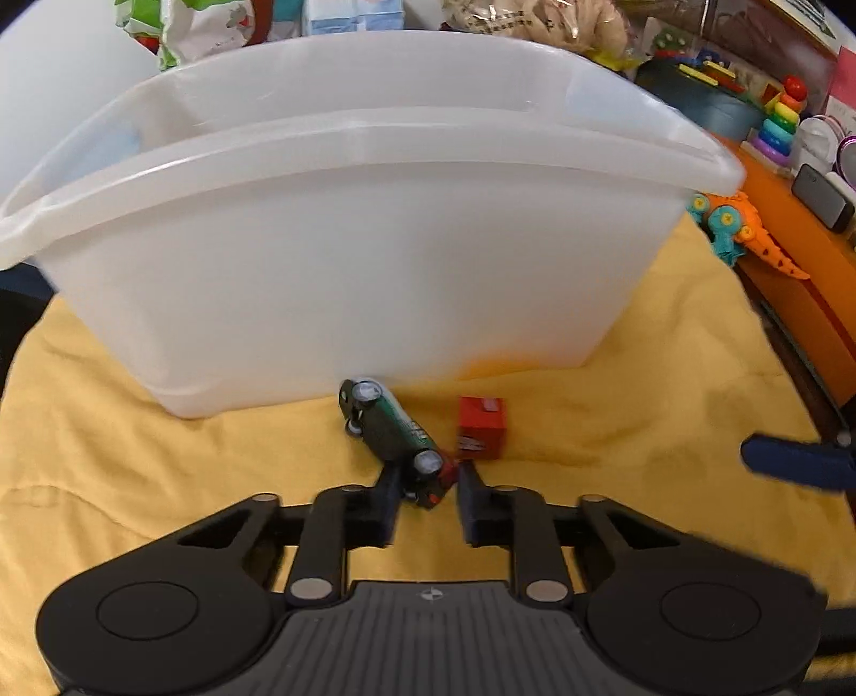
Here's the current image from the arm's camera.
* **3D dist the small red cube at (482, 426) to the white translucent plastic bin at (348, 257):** 9.1 centimeters
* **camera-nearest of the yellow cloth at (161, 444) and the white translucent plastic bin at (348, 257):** the white translucent plastic bin
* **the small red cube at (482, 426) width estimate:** 2.1 centimeters
